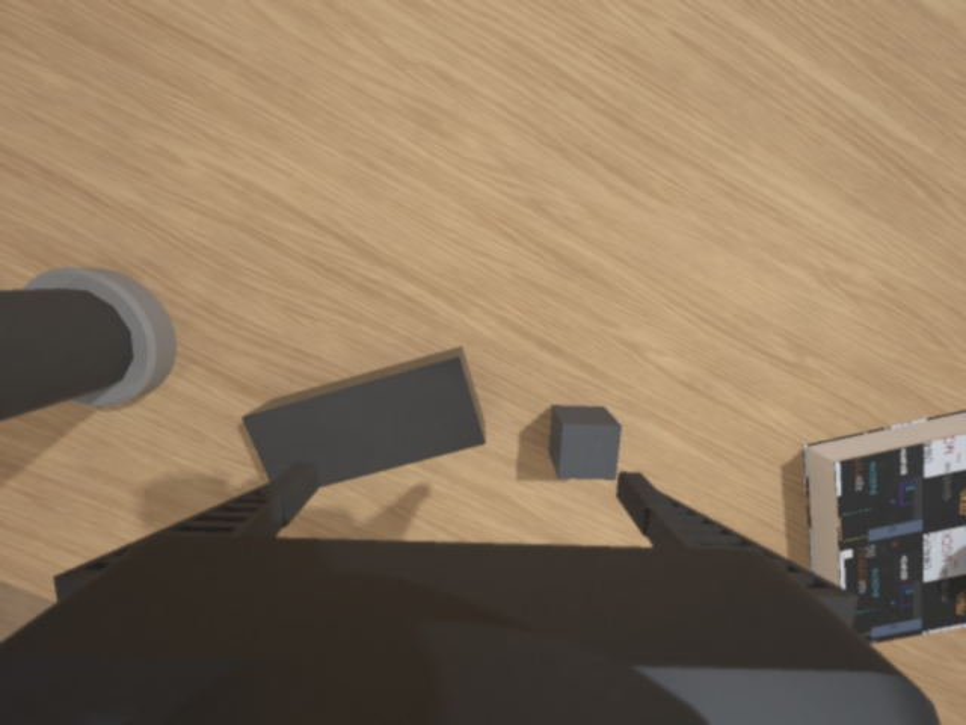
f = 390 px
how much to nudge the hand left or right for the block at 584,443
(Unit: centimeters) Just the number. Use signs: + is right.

+7.0

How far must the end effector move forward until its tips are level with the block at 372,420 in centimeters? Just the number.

10.4

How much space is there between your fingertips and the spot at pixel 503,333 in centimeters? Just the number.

14.4

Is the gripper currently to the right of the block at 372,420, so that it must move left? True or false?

True.

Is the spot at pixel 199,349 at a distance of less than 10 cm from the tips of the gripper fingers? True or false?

False.

